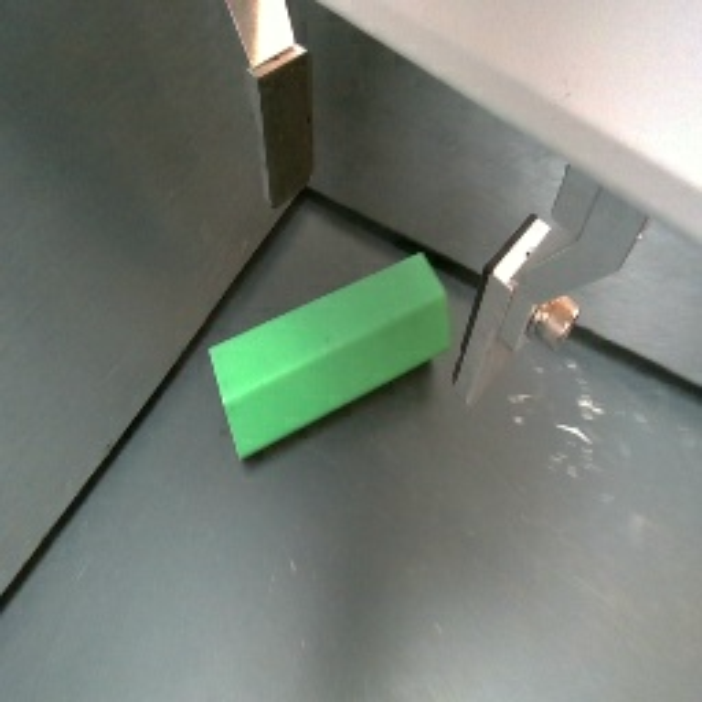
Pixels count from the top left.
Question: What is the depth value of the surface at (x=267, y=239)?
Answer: Around 25.1 cm

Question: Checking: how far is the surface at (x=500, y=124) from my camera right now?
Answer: Around 22.0 cm

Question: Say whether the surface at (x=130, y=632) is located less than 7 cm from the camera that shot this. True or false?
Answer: False

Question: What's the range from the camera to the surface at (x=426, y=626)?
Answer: Around 16.0 cm

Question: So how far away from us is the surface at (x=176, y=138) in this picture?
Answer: Around 20.6 cm

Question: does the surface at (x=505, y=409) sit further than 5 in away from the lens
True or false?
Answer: True

